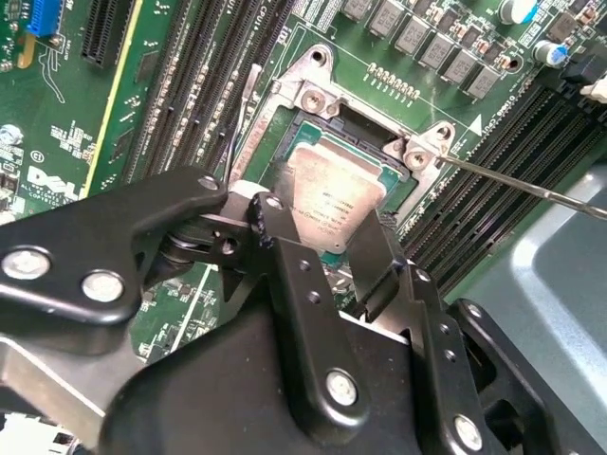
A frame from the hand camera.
The cpu located at 333,193 lies at a distance from the spot at 369,61 of about 51 millimetres.
Between the spot at 139,23 and the cpu located at 333,193, the one more in the foreground is the spot at 139,23.
Checking the thin lever located at 530,188 against the spot at 369,61, the farther from the camera turns out to be the spot at 369,61.
The segment joining the thin lever located at 530,188 and the spot at 386,182 has a length of 57 millimetres.
The distance between the lens and the spot at 544,114 is 141 millimetres.
Along the camera's viewing axis, the spot at 576,328 is 137 millimetres out.
